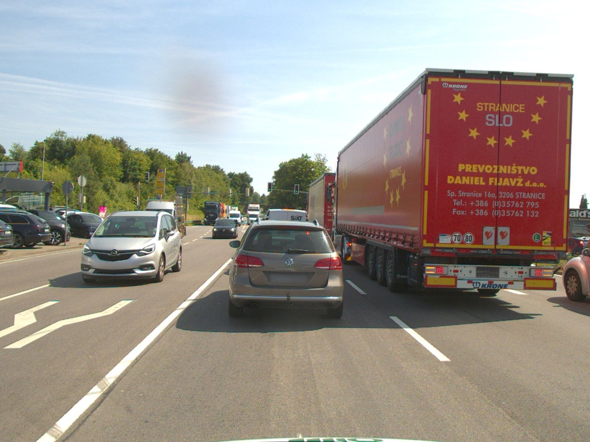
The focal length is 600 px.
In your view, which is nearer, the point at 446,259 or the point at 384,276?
the point at 384,276

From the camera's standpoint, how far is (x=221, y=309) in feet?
31.6

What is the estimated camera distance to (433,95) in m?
10.1

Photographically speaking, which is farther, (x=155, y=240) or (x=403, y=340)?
(x=155, y=240)

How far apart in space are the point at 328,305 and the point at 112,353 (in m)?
3.13

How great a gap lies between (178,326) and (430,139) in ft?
16.7

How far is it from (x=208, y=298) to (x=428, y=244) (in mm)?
4137

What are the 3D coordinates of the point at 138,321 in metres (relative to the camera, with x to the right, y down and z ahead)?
(-2.27, 1.40, 8.71)

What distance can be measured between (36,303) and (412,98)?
25.4 ft

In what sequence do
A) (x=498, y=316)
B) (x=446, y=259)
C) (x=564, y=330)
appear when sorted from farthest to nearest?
1. (x=446, y=259)
2. (x=498, y=316)
3. (x=564, y=330)

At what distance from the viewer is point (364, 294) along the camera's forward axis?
12413 millimetres

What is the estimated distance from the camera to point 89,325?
8463 mm

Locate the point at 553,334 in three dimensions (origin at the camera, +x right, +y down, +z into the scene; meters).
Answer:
(3.57, 1.50, 8.19)

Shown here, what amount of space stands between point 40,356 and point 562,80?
8965 mm

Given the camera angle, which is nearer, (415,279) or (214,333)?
(214,333)

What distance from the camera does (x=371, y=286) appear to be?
13.8 meters

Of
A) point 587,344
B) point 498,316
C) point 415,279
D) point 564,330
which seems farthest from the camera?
point 415,279

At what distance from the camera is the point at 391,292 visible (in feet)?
41.9

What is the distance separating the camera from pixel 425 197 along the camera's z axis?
32.8ft

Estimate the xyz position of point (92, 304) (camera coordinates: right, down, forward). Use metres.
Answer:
(-3.61, 1.41, 10.64)

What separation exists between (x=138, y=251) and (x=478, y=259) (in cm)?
766

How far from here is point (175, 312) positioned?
31.1 ft

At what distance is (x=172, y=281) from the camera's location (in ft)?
46.1
